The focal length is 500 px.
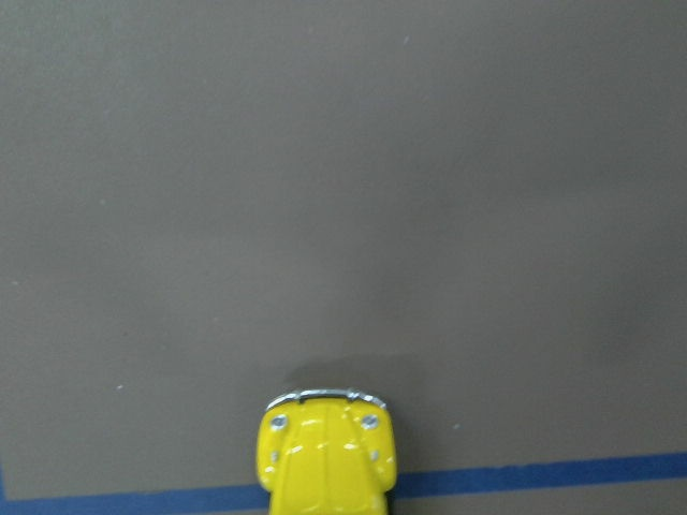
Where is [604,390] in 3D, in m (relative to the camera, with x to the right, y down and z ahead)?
(0.098, 0.049, 0.187)

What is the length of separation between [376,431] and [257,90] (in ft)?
0.426

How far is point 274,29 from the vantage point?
184mm

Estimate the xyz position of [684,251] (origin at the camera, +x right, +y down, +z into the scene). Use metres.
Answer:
(0.126, -0.003, 0.184)

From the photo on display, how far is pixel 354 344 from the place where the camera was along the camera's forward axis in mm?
189

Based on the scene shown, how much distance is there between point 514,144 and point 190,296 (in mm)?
134

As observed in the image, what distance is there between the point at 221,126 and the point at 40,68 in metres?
0.072

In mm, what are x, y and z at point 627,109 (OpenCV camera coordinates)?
(104, -55, 182)

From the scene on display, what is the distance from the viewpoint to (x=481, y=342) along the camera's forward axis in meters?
0.188

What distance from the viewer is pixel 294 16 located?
18.3 cm

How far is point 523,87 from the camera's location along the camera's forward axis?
183 millimetres

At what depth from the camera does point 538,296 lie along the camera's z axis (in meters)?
0.186

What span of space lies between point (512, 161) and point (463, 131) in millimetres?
21

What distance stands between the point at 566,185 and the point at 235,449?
160 mm

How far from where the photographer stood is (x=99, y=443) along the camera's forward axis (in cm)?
19.3

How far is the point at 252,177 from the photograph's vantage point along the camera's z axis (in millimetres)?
187

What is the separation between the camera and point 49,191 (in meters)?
0.189

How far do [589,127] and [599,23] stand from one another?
0.124ft
